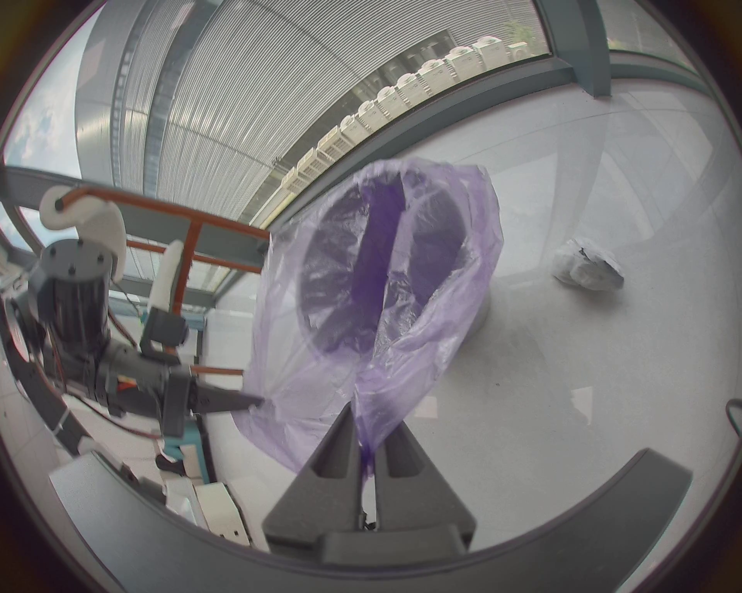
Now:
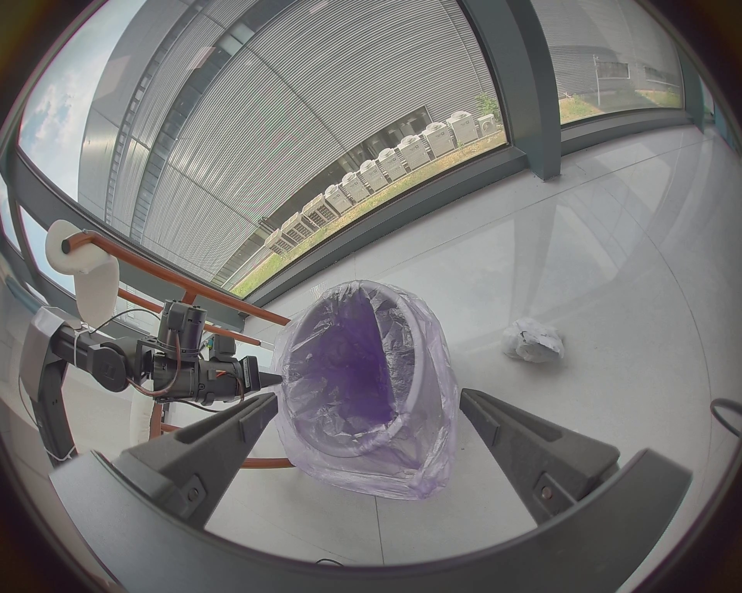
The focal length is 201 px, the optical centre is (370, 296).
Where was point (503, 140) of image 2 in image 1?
[544, 51]
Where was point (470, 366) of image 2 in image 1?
[514, 289]
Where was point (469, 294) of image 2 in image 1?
[514, 206]
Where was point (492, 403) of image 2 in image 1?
on the gripper
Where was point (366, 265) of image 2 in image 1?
hidden
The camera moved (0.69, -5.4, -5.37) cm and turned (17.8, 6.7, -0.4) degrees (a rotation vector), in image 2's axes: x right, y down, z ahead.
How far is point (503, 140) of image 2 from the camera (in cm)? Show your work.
Same point in image 1: (544, 51)
Lens distortion: too large to triangulate
Estimated depth ≈ 44.4 cm
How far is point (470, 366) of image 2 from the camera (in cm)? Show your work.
Same point in image 1: (514, 289)
Lens distortion: too large to triangulate
Estimated depth ≈ 35.9 cm
